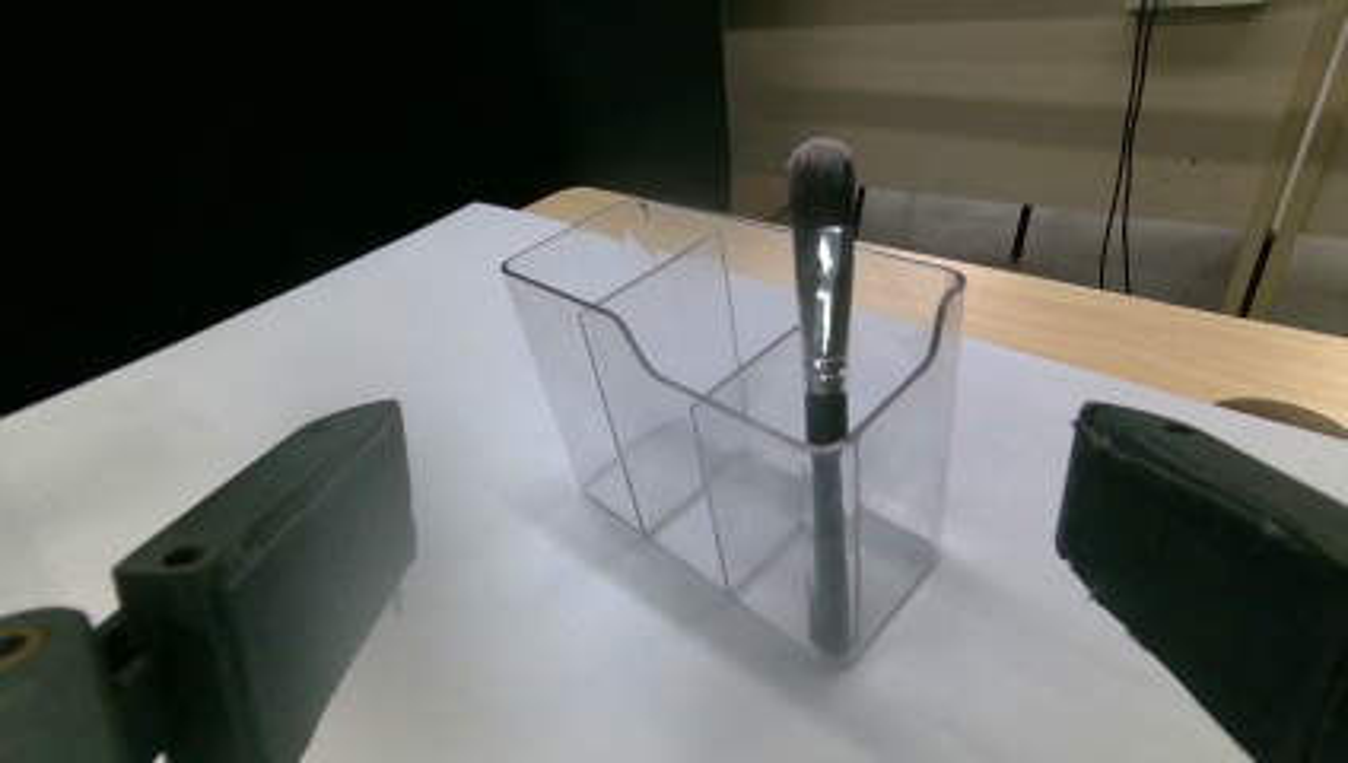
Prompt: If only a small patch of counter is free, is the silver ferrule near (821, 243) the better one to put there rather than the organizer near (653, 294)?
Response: yes

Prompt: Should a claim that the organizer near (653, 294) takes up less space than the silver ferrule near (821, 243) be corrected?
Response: yes

